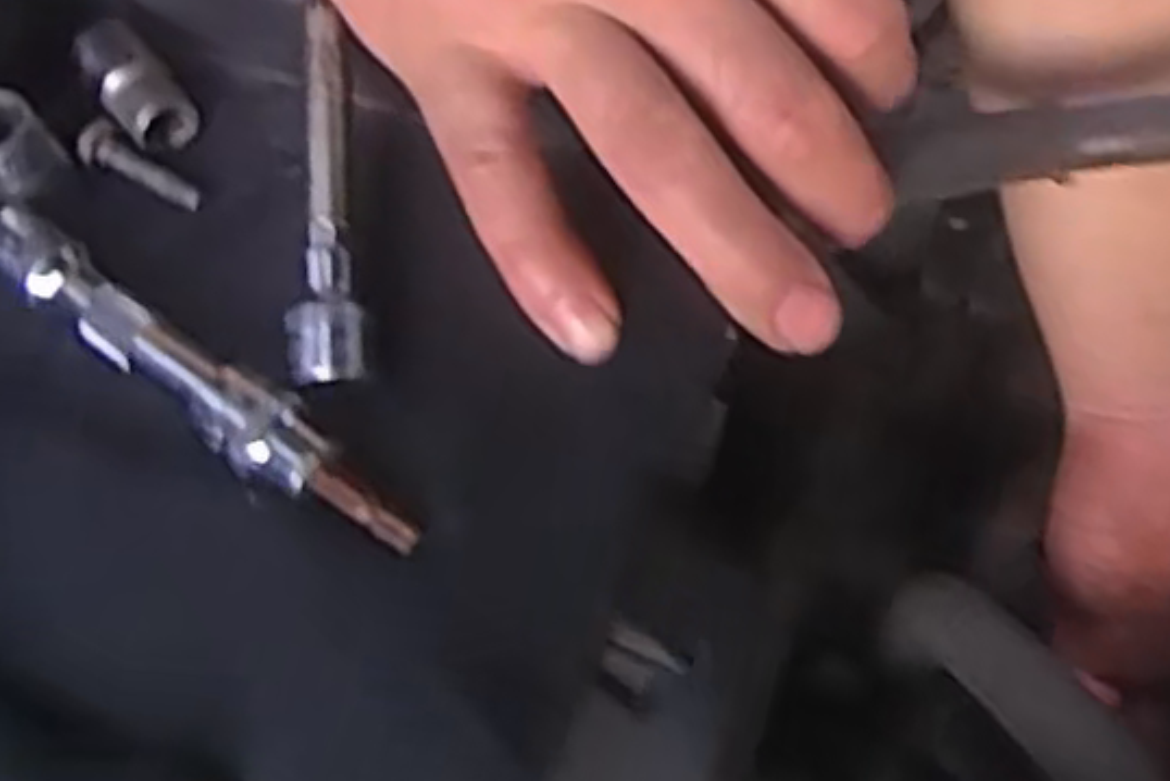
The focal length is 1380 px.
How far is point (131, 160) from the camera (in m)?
0.288
